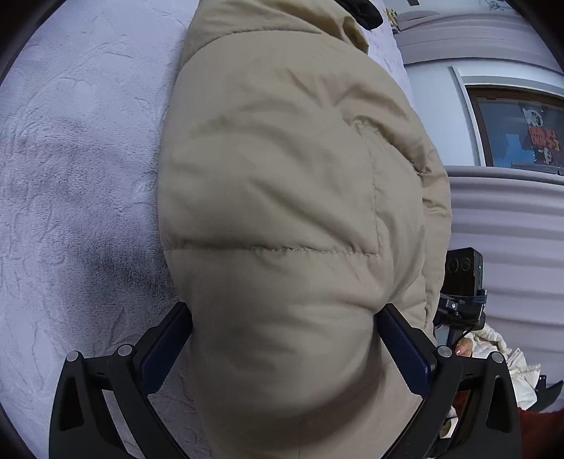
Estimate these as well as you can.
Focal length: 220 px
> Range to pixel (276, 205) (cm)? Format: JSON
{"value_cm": 7.2}
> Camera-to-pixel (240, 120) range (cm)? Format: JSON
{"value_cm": 7.1}
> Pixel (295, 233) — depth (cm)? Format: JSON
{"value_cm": 7.5}
